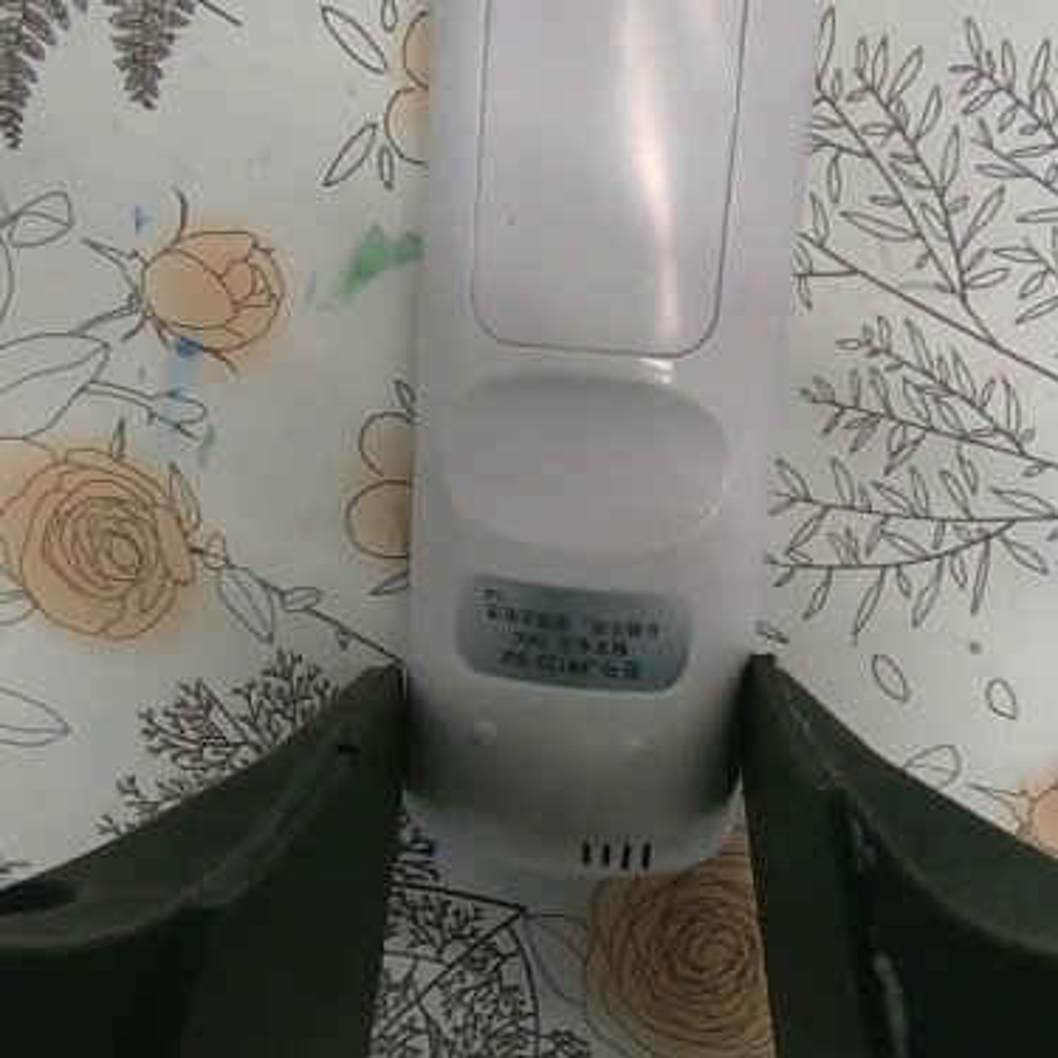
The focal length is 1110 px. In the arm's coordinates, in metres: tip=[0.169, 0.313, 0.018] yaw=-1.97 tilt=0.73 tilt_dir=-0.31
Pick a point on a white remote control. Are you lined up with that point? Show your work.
White remote control: at (627, 7)
Spot straight below the gripper: (577, 696)
Gap right in the image ≈ 0.007 m
Gap up in the image ≈ 0.082 m
Image right, in the arm's axes = (cos(yaw), sin(yaw)) = (cos(-1.97), sin(-1.97)) = (-0.389, -0.921)
Image up, in the arm's axes = (-sin(yaw), cos(yaw)) = (0.921, -0.389)
Move = gap right × image right + gap up × image up = 0.007 × (-0.389, -0.921) + 0.082 × (0.921, -0.389) = (0.073, -0.038) m
Target = tip + move = (0.169, 0.313) + (0.073, -0.038) = (0.242, 0.275) m
Distance to move = √(0.073² + (-0.038)²) = 0.082 m
Lined up (within 0.02 m)? 0.082 ≥ 0.02, so no
